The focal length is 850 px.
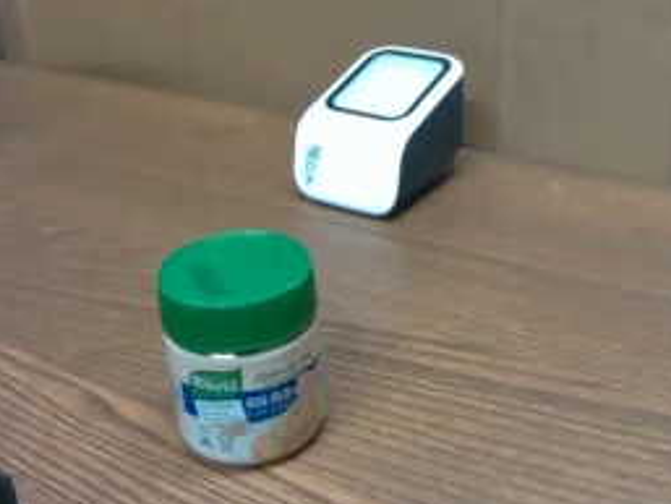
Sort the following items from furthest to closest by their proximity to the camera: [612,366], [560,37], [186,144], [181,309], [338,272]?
1. [186,144]
2. [560,37]
3. [338,272]
4. [612,366]
5. [181,309]

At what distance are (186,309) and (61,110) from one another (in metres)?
0.56

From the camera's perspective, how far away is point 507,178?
0.65m

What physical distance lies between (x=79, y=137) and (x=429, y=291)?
0.41 metres

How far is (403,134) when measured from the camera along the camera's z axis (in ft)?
1.88

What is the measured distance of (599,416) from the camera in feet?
1.30

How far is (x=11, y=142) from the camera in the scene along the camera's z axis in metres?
0.77

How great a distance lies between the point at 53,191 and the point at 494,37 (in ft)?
1.18

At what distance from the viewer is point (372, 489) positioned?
0.37 m

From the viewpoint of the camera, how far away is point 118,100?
87.0 centimetres

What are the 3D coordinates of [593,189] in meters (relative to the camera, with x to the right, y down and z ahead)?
(0.197, -0.047, 0.625)

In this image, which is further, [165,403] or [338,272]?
[338,272]

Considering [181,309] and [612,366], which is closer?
[181,309]

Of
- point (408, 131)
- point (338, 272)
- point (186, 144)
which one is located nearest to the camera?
point (338, 272)

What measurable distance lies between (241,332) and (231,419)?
42 millimetres

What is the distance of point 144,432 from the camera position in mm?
412

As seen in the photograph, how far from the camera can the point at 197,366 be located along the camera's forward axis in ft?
1.19

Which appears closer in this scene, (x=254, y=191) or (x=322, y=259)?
(x=322, y=259)

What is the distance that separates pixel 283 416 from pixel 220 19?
21.89 inches

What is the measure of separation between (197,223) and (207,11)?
0.32 m

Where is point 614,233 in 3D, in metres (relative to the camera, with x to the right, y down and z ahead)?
(0.190, -0.012, 0.557)

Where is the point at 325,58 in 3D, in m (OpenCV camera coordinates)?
(-0.008, -0.177, 0.773)

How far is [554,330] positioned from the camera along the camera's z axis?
461 millimetres
